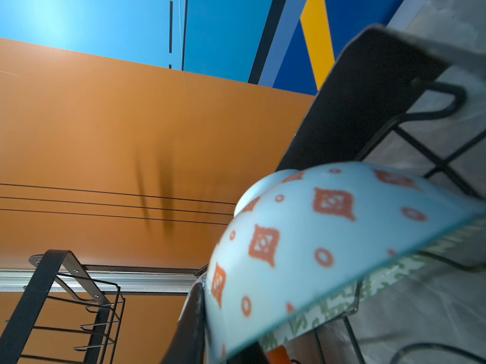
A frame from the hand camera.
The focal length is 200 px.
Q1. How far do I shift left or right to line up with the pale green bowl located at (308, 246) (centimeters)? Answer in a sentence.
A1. Measured left/right from the fingertips, the pale green bowl located at (308, 246) sits 2.6cm right.

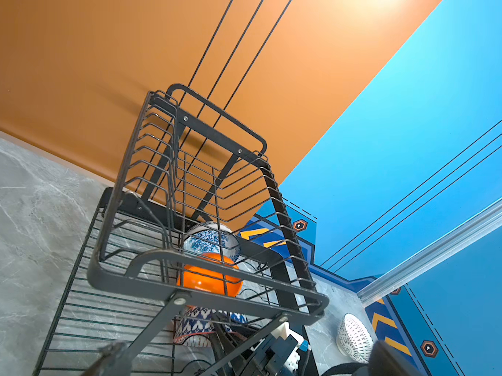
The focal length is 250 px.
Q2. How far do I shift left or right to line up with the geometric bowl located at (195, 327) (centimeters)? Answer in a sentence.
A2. Measured left/right from the fingertips, the geometric bowl located at (195, 327) sits 7.6cm left.

